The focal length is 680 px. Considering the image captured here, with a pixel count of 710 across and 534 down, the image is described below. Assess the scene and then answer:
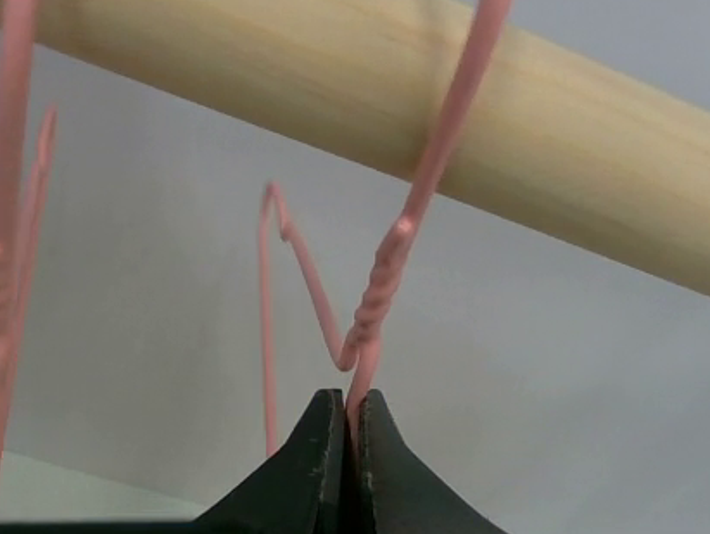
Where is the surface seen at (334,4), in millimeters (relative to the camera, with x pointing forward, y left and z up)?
(92, 3, 35)

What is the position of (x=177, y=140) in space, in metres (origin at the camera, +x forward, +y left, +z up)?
(0.401, 0.105, 0.073)

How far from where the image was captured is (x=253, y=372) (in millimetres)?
520

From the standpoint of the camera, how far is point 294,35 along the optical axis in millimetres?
91

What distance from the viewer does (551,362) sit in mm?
492

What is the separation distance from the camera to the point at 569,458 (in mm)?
560

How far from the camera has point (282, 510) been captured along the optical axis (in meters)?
0.080

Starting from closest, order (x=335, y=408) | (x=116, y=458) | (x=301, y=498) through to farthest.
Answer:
1. (x=301, y=498)
2. (x=335, y=408)
3. (x=116, y=458)

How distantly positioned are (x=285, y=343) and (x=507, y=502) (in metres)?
0.269

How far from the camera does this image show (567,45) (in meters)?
0.352

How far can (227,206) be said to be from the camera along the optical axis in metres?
0.426

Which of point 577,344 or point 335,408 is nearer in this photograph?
point 335,408

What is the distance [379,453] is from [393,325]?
379 mm

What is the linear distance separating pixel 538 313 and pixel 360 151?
15.20 inches

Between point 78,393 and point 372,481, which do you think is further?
point 78,393

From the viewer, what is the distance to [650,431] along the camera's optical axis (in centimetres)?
53.1

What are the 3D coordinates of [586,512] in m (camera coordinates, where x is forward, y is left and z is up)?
(0.604, -0.212, -0.225)

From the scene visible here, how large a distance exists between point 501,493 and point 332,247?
0.995ft

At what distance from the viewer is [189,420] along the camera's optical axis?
1.841ft

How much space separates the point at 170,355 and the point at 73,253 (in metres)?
0.107

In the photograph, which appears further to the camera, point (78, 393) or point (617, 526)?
point (617, 526)

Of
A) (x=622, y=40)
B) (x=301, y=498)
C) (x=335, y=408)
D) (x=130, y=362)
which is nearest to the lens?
(x=301, y=498)

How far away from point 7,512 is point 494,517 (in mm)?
440
